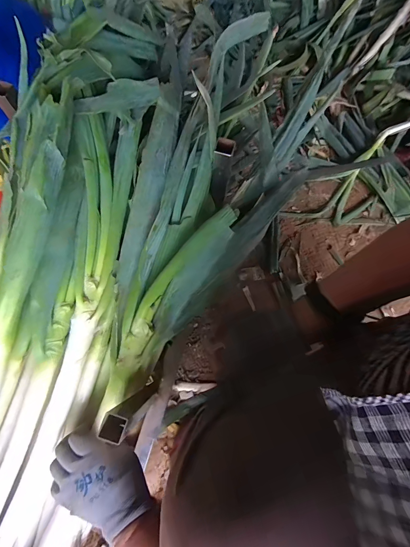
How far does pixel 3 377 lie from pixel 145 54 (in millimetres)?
503

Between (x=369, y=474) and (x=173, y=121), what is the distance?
1.408ft

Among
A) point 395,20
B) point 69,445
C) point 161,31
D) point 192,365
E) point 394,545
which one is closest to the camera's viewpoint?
point 394,545

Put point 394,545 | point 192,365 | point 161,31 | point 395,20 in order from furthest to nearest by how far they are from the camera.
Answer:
point 161,31 → point 395,20 → point 192,365 → point 394,545

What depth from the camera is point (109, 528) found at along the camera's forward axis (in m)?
0.329

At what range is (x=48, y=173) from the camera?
0.305 meters

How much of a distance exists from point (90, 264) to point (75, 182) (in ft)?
0.380

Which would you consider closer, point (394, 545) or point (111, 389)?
point (394, 545)

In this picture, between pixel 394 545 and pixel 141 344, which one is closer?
pixel 394 545

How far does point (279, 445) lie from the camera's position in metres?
0.336

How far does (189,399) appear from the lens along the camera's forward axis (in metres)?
0.701

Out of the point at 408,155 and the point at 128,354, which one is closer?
the point at 128,354

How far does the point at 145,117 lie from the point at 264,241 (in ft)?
1.764

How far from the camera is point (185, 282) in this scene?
0.382m

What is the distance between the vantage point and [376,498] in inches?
8.00

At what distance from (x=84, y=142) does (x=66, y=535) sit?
20.72 inches

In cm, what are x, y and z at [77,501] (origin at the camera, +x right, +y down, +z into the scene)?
(-15.1, 26.6, 33.0)

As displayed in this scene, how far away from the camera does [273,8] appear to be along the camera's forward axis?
43.35 inches

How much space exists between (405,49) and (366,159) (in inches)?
15.82

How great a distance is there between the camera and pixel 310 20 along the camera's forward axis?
41.48 inches

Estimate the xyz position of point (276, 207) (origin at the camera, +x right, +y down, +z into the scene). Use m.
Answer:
(0.121, -0.115, 0.463)

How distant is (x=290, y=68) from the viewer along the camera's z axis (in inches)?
40.49

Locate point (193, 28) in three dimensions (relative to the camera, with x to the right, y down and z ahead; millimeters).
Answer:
(-51, -1027, 1095)
